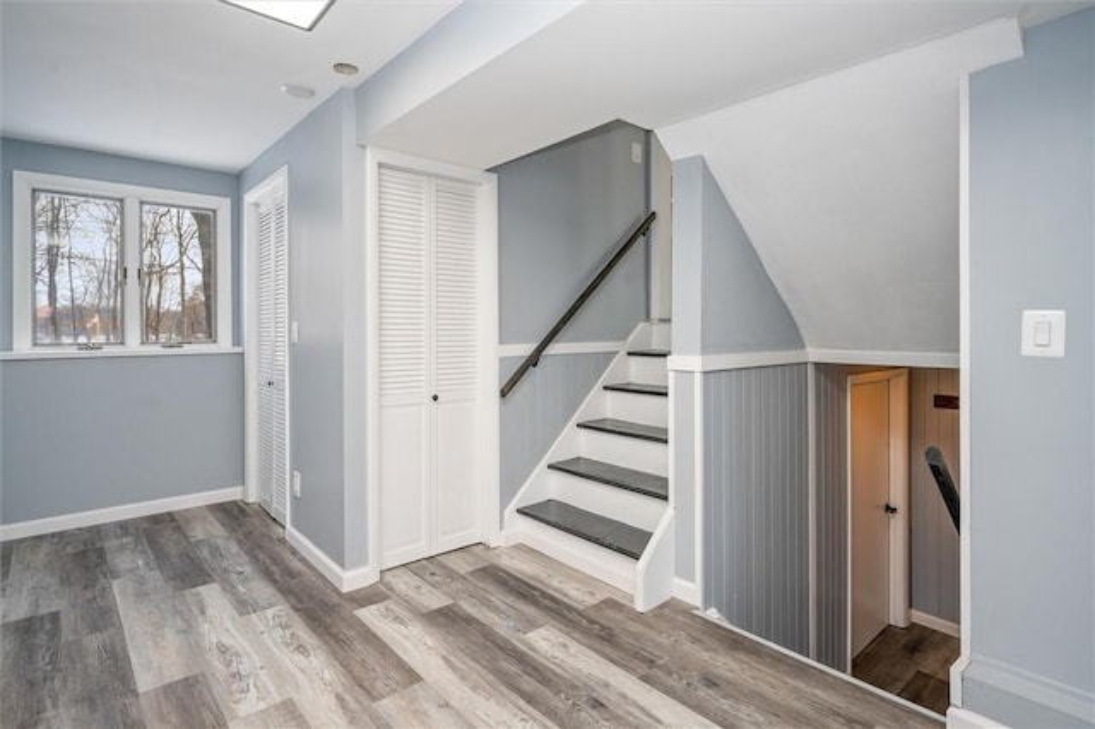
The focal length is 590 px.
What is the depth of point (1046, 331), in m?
1.597
